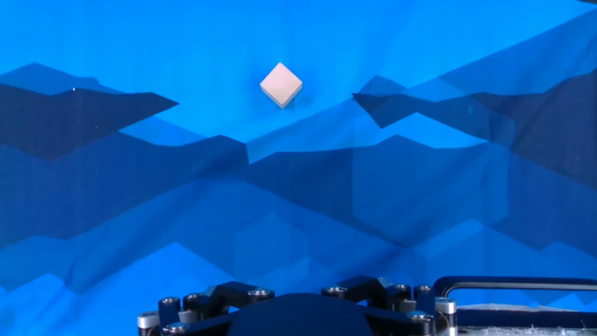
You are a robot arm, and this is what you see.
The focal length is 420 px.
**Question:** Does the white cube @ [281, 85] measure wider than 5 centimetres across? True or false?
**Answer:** False.

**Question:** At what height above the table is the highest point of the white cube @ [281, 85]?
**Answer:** Its top is 2.7 centimetres up.

